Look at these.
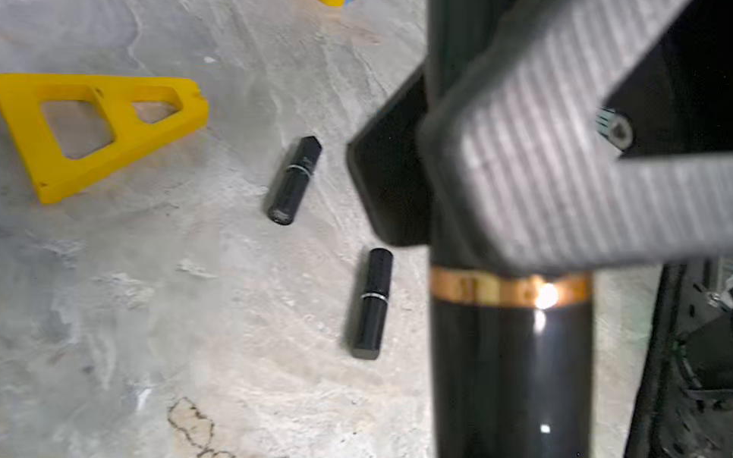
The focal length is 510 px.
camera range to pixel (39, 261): 0.328 metres.
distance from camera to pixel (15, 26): 0.411 metres.
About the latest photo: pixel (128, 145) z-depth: 0.371 metres.
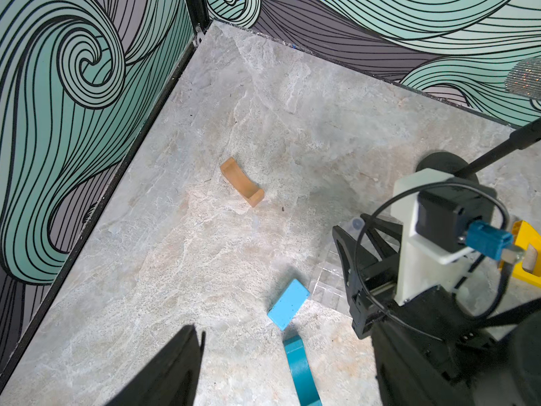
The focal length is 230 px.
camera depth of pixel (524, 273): 0.334 metres.
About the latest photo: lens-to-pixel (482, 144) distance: 0.419 metres.
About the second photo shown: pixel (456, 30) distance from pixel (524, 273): 0.393 metres.
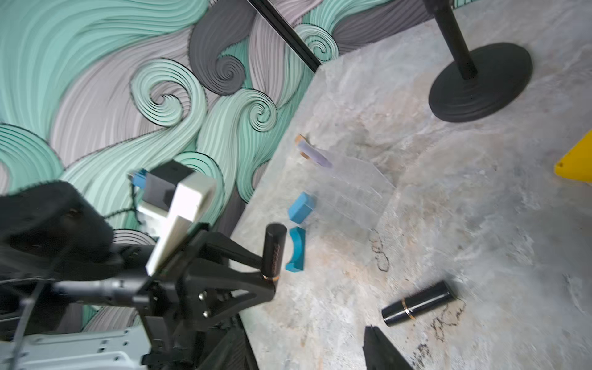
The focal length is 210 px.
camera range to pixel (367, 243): 0.299 metres.
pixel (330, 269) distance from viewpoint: 0.331 metres.
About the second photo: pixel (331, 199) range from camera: 0.372 metres.
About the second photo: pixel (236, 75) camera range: 0.439 metres.
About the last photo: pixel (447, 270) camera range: 0.225 metres.
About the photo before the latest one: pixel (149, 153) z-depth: 0.384 metres.
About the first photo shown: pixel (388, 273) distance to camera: 0.385 metres.
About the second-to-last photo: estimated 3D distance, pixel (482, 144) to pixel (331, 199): 0.333 metres.
